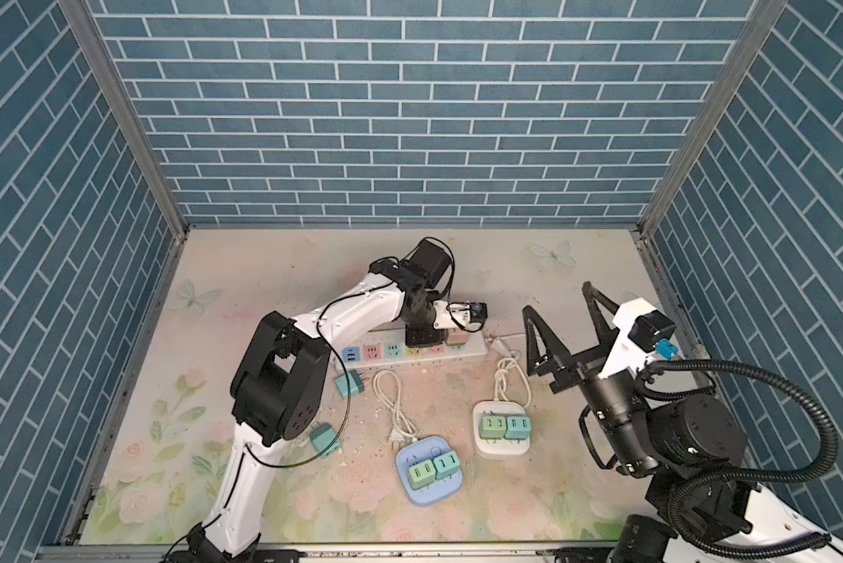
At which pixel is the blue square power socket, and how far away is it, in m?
(446, 489), 0.813 m
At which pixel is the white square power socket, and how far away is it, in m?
(521, 447), 0.857 m
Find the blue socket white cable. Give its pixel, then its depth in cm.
(388, 384), 96.5 cm
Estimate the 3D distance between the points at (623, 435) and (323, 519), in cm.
52.0
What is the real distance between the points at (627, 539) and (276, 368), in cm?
53.3
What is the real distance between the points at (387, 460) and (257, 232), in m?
0.66
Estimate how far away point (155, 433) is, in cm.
90.1
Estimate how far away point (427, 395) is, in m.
0.95
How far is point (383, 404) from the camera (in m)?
0.94
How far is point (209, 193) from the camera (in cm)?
119.7
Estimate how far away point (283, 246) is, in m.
1.21
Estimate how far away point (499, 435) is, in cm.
85.0
